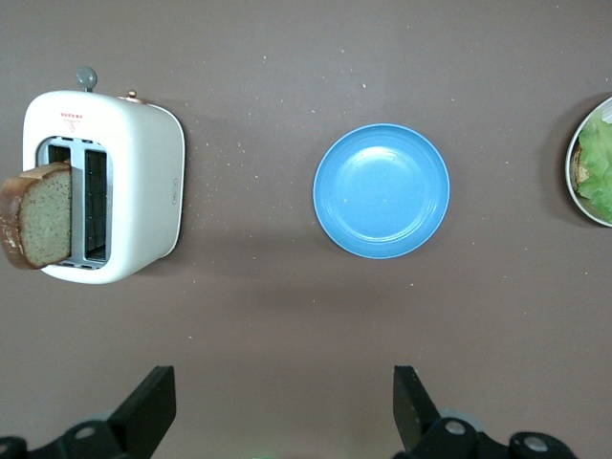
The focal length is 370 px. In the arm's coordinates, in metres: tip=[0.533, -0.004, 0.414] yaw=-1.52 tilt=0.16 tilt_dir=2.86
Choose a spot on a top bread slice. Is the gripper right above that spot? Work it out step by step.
Top bread slice: at (34, 198)
Spot straight below the gripper: (315, 212)
Offset right in the image ≈ -0.275 m
Offset up in the image ≈ 0.051 m
Image right, in the arm's axes = (cos(yaw), sin(yaw)) = (cos(-1.52), sin(-1.52)) = (0.051, -0.999)
Image up, in the arm's axes = (-sin(yaw), cos(yaw)) = (0.999, 0.051)
Move = offset right · image right + offset up · image up = -0.275 · (0.051, -0.999) + 0.051 · (0.999, 0.051) = (0.037, 0.277) m
Target = tip + move = (0.533, -0.004) + (0.037, 0.277) = (0.570, 0.273) m
Length of the move = √(0.037² + 0.277²) = 0.279 m
Lined up (within 0.02 m)? 0.279 ≥ 0.02, so no
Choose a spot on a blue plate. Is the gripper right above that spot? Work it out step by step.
Blue plate: at (381, 191)
Spot straight below the gripper: (315, 212)
Offset right in the image ≈ 0.098 m
Offset up in the image ≈ 0.027 m
Image right, in the arm's axes = (cos(yaw), sin(yaw)) = (cos(-1.52), sin(-1.52)) = (0.051, -0.999)
Image up, in the arm's axes = (-sin(yaw), cos(yaw)) = (0.999, 0.051)
Move = offset right · image right + offset up · image up = 0.098 · (0.051, -0.999) + 0.027 · (0.999, 0.051) = (0.032, -0.097) m
Target = tip + move = (0.533, -0.004) + (0.032, -0.097) = (0.565, -0.101) m
Length of the move = √(0.032² + (-0.097)²) = 0.102 m
Lined up (within 0.02 m)? 0.102 ≥ 0.02, so no
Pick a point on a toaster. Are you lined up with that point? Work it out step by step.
Toaster: at (121, 143)
Spot straight below the gripper: (315, 212)
Offset right in the image ≈ -0.208 m
Offset up in the image ≈ 0.103 m
Image right, in the arm's axes = (cos(yaw), sin(yaw)) = (cos(-1.52), sin(-1.52)) = (0.051, -0.999)
Image up, in the arm's axes = (-sin(yaw), cos(yaw)) = (0.999, 0.051)
Move = offset right · image right + offset up · image up = -0.208 · (0.051, -0.999) + 0.103 · (0.999, 0.051) = (0.092, 0.213) m
Target = tip + move = (0.533, -0.004) + (0.092, 0.213) = (0.625, 0.209) m
Length of the move = √(0.092² + 0.213²) = 0.232 m
Lined up (within 0.02 m)? 0.232 ≥ 0.02, so no
